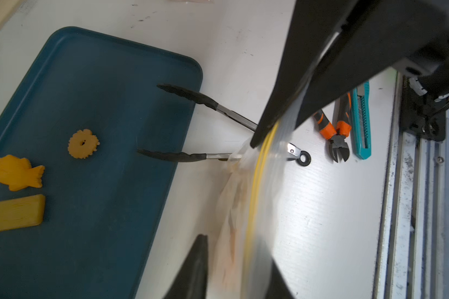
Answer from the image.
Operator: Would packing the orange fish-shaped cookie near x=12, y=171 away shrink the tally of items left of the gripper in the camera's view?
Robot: yes
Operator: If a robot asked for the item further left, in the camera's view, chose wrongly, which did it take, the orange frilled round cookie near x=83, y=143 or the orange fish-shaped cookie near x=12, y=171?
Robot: the orange frilled round cookie
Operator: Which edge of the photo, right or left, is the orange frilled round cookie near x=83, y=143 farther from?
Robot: right
